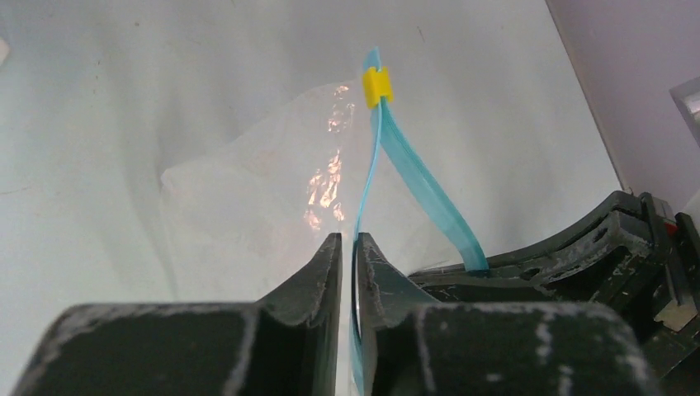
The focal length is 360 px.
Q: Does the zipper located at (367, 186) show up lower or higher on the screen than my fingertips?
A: higher
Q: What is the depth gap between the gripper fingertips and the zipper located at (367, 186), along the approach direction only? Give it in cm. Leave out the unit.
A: 19.3
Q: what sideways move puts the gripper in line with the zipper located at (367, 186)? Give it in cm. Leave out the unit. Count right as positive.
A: 1.9
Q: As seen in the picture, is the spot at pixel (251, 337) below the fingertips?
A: yes
